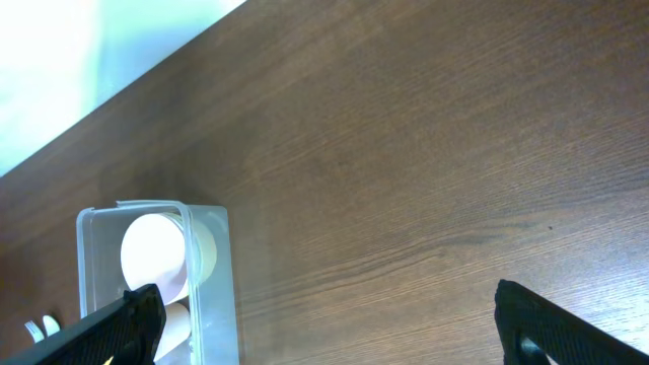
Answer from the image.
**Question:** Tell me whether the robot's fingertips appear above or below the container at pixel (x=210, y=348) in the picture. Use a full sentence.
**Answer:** In the picture, the robot's fingertips are above the container at pixel (x=210, y=348).

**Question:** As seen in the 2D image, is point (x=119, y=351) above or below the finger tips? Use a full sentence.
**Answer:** In the 2D image, point (x=119, y=351) is below the finger tips.

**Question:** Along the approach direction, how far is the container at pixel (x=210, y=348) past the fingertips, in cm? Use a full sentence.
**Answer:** The remaining forward travel before the fingers are even with the container at pixel (x=210, y=348) is 21.2cm.

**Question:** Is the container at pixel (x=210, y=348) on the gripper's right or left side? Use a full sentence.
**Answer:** Relative to my fingers, the container at pixel (x=210, y=348) is on my left.

